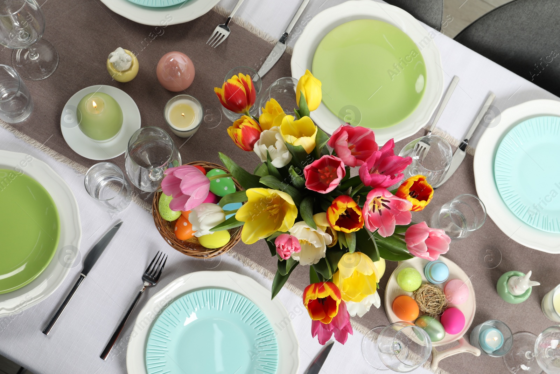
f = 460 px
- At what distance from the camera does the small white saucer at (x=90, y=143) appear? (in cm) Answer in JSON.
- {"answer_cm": 82.6}
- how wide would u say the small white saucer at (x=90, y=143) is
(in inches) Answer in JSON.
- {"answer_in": 5.6}
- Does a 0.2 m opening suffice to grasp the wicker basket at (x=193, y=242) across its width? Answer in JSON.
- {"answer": true}
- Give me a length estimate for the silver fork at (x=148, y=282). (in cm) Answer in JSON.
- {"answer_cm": 21.5}
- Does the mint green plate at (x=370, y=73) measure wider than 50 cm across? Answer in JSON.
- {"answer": false}
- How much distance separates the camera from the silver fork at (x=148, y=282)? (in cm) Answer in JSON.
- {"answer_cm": 82.5}
